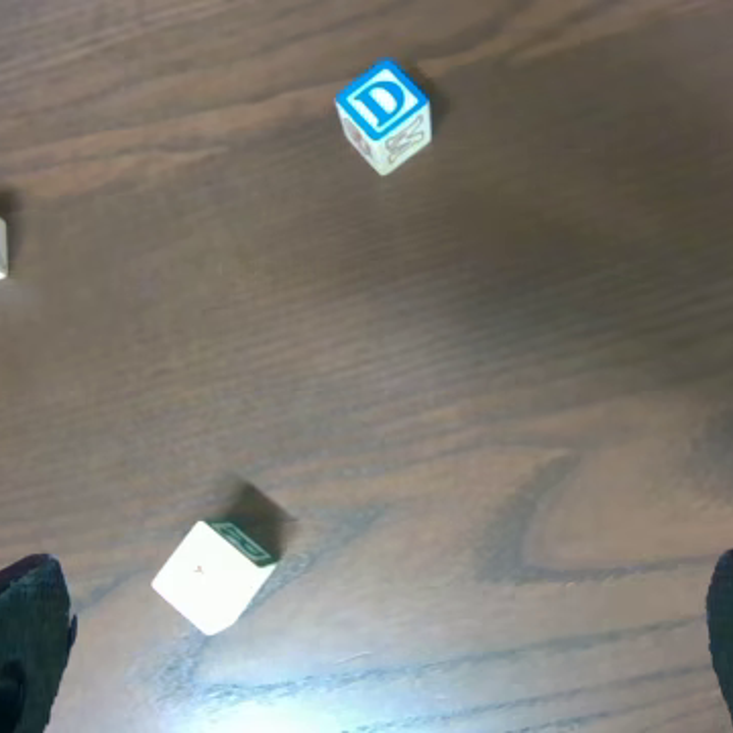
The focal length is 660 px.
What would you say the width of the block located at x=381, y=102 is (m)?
About 0.034 m across.
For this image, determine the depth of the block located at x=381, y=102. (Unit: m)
Maybe 0.276 m.
